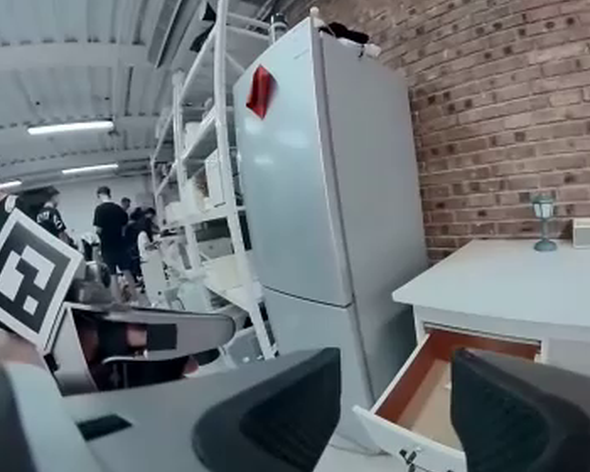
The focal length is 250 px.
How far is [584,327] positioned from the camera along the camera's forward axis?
0.754 feet

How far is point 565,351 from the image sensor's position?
0.291 metres

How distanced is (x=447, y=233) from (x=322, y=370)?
110.7cm

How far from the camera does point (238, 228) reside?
3.685 feet

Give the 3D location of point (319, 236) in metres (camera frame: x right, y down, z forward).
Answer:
(0.068, 0.003, 0.739)

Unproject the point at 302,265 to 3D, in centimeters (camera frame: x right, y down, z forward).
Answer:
(2.2, 9.4, 83.7)

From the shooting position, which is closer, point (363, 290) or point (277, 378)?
point (277, 378)

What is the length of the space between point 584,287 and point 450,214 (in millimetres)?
689

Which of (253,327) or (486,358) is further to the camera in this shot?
(253,327)

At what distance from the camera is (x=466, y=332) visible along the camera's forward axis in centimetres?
49.4

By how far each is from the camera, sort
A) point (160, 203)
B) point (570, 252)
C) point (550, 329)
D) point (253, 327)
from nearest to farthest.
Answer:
point (550, 329) < point (570, 252) < point (253, 327) < point (160, 203)

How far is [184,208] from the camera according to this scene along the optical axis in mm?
1870

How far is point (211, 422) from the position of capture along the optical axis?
5.6 centimetres

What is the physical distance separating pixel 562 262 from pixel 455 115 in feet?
2.381

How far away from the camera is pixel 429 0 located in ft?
2.679

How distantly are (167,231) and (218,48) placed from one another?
1.984 meters

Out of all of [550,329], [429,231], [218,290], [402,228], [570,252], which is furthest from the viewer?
[218,290]

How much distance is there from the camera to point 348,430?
3.005ft

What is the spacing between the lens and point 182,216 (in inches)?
76.53

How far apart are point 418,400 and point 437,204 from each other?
806 millimetres

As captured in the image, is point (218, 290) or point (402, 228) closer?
point (402, 228)

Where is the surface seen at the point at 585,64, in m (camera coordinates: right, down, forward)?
(0.919, -0.613, 0.385)

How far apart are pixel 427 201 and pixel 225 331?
1.064m
